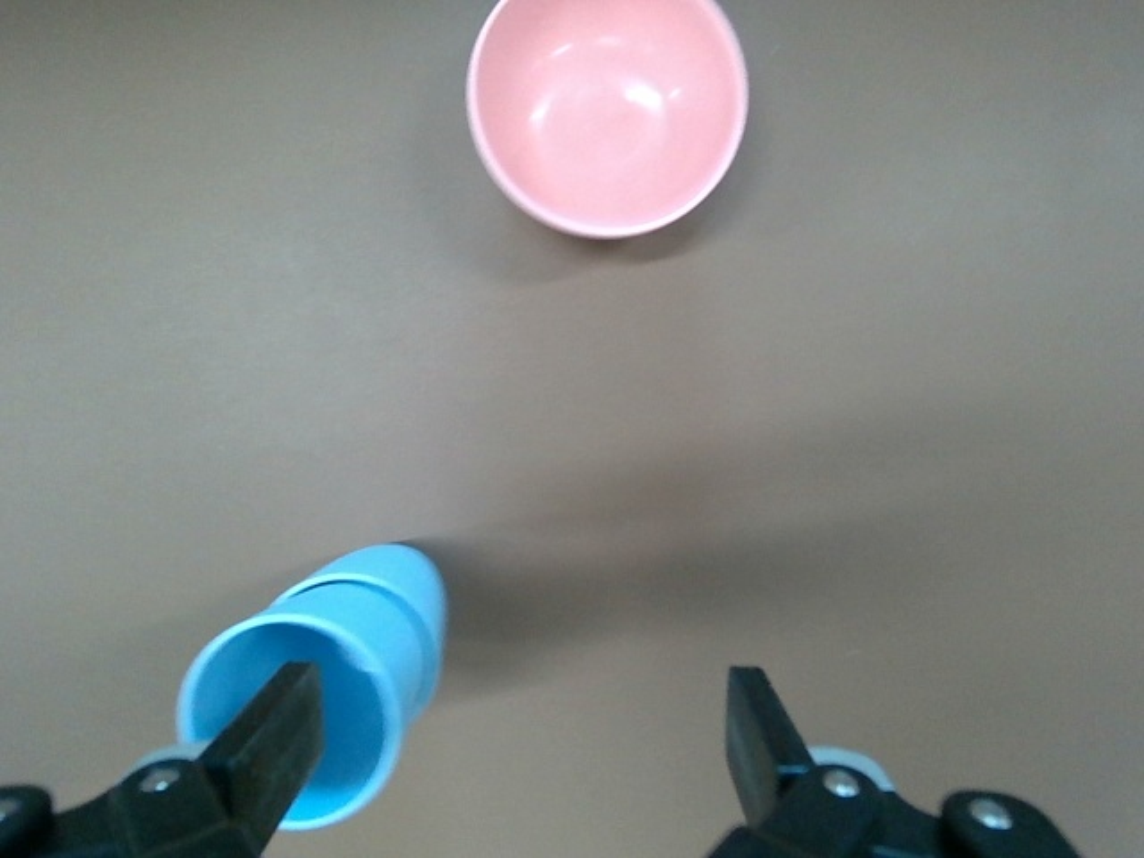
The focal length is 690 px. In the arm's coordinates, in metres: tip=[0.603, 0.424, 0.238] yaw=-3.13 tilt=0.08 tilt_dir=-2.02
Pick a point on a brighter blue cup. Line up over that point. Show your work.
Brighter blue cup: at (363, 617)
Where the gripper would land: (539, 516)
Offset right in the image ≈ -0.066 m
Offset up in the image ≈ -0.015 m
Image right, in the arm's axes = (cos(yaw), sin(yaw)) = (cos(-3.13), sin(-3.13)) = (-1.000, -0.012)
Image up, in the arm's axes = (-sin(yaw), cos(yaw)) = (0.012, -1.000)
Move = offset right × image right + offset up × image up = -0.066 × (-1.000, -0.012) + (-0.015) × (0.012, -1.000) = (0.066, 0.016) m
New position = tip + move = (0.603, 0.424) + (0.066, 0.016) = (0.669, 0.440) m
Length of the move = √(0.066² + 0.016²) = 0.068 m
Lined up already (within 0.02 m)? 0.068 ≥ 0.02, so no
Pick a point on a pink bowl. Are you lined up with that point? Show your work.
Pink bowl: at (605, 102)
Where the gripper would land: (539, 516)
Offset right in the image ≈ 0.039 m
Offset up in the image ≈ 0.228 m
Image right, in the arm's axes = (cos(yaw), sin(yaw)) = (cos(-3.13), sin(-3.13)) = (-1.000, -0.012)
Image up, in the arm's axes = (-sin(yaw), cos(yaw)) = (0.012, -1.000)
Move = offset right × image right + offset up × image up = 0.039 × (-1.000, -0.012) + 0.228 × (0.012, -1.000) = (-0.036, -0.228) m
New position = tip + move = (0.603, 0.424) + (-0.036, -0.228) = (0.567, 0.196) m
Length of the move = √((-0.036)² + (-0.228)²) = 0.231 m
Lined up (within 0.02 m)? 0.231 ≥ 0.02, so no
